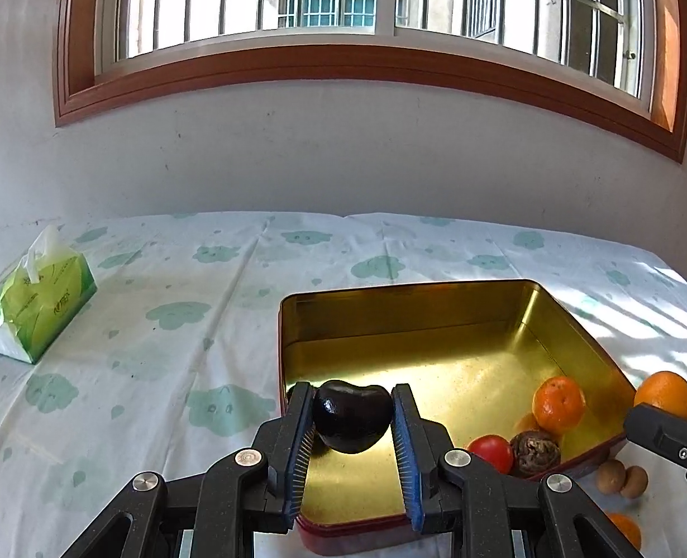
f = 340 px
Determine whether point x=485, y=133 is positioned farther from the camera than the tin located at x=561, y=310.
yes
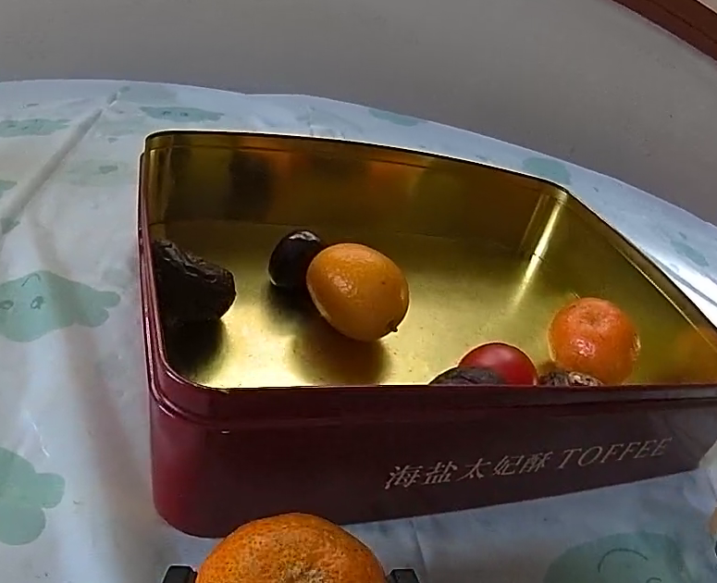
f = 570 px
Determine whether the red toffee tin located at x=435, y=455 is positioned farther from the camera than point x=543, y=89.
no
